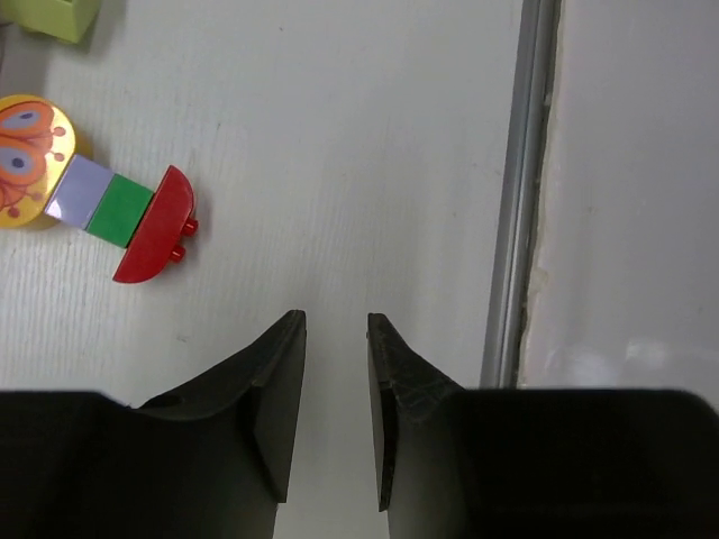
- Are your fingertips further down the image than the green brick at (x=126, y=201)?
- Yep.
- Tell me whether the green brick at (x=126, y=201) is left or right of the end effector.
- From what I can see, left.
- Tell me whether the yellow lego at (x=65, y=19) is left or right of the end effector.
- From what I can see, left.
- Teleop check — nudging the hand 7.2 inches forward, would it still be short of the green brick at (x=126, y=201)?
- nope
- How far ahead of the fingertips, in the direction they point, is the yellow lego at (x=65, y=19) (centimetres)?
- 13.9 centimetres along the approach axis.
